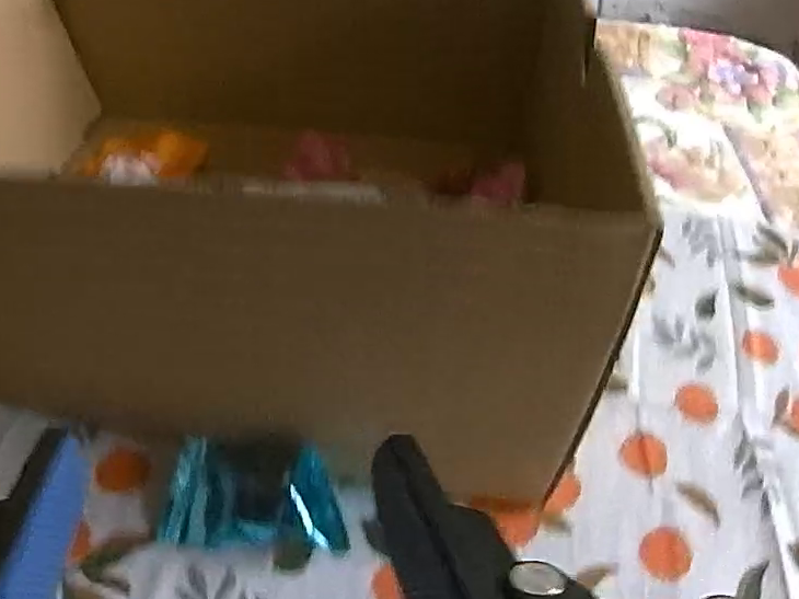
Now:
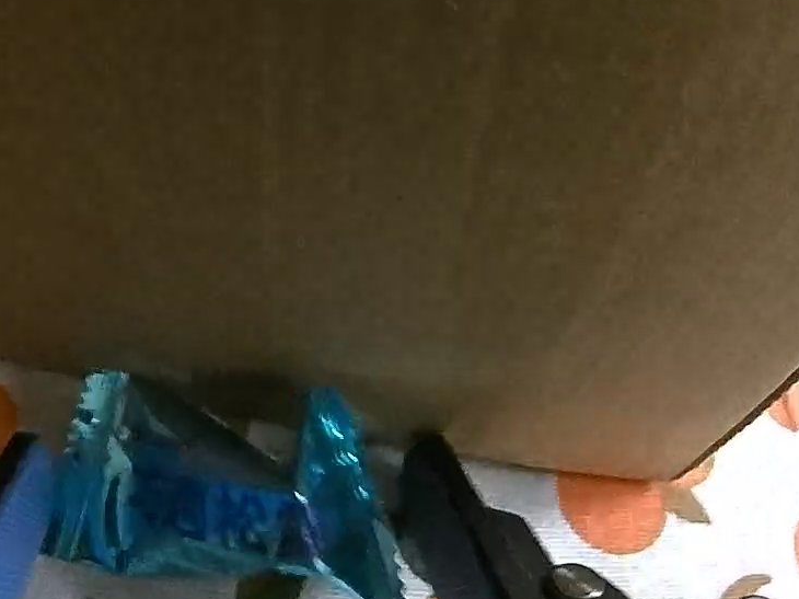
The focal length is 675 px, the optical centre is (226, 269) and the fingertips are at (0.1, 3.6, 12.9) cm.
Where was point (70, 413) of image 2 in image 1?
[176, 464]
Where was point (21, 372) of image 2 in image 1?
[149, 443]
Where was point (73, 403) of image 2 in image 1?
[177, 458]
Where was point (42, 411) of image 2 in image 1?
[161, 464]
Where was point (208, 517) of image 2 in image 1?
[257, 508]
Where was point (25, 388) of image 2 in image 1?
[153, 452]
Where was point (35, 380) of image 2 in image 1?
[158, 447]
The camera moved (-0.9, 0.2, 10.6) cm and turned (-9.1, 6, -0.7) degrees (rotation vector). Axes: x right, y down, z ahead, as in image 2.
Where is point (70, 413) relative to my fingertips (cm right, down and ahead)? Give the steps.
Same point in image 1: (176, 464)
Lens distortion: small
With the camera's turn undone = (176, 464) rotated by (9.1, -6, 0.7) degrees = (105, 353)
Parallax in y = 353 − 413 = -60 px
Pixels from centre = 353 − 269 = 84 px
Depth = (focal length × move down − pixels from centre × move ahead) / parallax = (675 × 0.2 − 84 × 10.6) / (-60) = (135 − 890.4) / (-60) = -755.4 / (-60) = 12.6 cm
Right of the camera = (x − centre x) × depth / focal length = (70 − 226) × 12.6 / 675 = -2.9 cm
Down from the camera = (y − centre y) × depth / focal length = (413 − 269) × 12.6 / 675 = 2.7 cm
Offset = (right, down, depth) − fingertips = (-2.9, 2.7, 12.6) − (0.1, 3.6, 12.9) = (-3.0, -0.9, -0.3) cm
If I closed now, would that point be between the fingertips? maybe
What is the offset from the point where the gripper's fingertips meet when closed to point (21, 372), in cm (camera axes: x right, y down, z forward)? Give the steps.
Same point in image 1: (149, 443)
Lens distortion: too large to triangulate
Depth by eye ≈ 14.1 cm
Right of the camera ≈ -4.5 cm
Down from the camera ≈ 2.2 cm
Offset = (right, down, depth) − fingertips = (-4.5, 2.2, 14.1) − (0.1, 3.6, 12.9) = (-4.6, -1.4, 1.2) cm
If I closed now, would that point be between the fingertips? no
